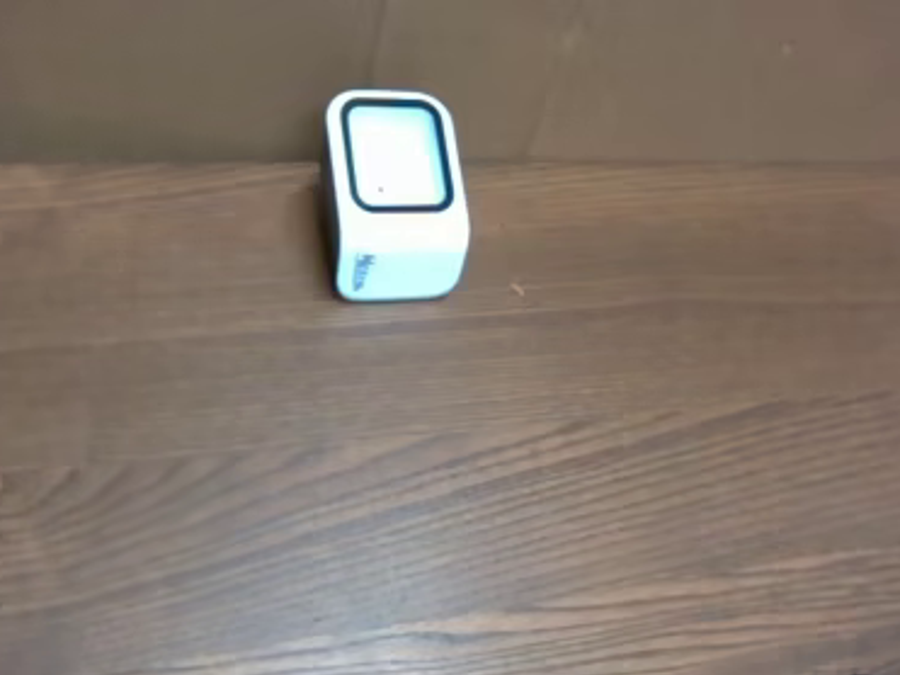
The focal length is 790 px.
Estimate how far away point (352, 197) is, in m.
0.515
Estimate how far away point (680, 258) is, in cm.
65.0
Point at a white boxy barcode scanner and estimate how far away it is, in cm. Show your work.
Location: (394, 185)
Opposite edges: (381, 91), (408, 299)
Span in pixels = √((408 − 381)² + (299 − 91)²) = 210 px
Actual span ≈ 14.0 cm
Distance = focal length × actual span / span in pixels = 790 × 14.0 / 210 = 52.7 cm
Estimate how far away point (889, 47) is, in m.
0.650
